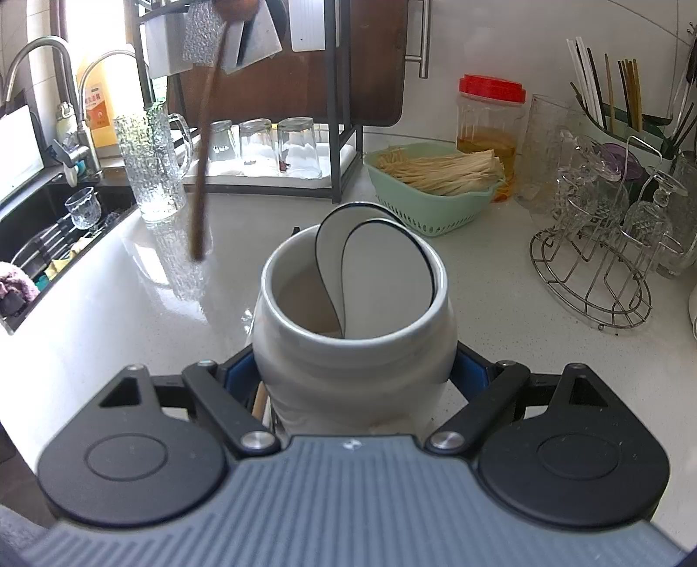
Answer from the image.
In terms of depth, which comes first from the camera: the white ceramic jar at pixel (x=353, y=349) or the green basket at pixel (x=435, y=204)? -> The white ceramic jar
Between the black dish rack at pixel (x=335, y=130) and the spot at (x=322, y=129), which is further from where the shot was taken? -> The spot at (x=322, y=129)
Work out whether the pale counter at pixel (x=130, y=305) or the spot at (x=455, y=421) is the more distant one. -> The pale counter at pixel (x=130, y=305)
